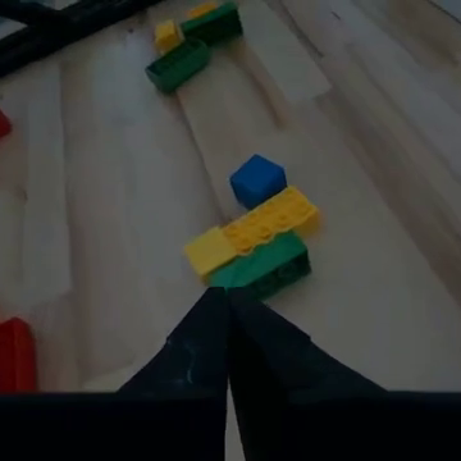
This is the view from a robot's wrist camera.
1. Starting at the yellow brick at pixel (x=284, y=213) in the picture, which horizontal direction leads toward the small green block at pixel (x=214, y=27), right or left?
left
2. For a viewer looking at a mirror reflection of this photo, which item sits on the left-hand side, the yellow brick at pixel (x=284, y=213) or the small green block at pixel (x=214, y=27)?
the yellow brick
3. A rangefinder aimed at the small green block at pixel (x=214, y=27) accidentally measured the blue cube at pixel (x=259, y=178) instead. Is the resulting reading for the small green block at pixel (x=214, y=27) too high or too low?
too low
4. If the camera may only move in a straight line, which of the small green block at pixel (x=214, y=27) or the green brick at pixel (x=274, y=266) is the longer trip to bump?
the small green block
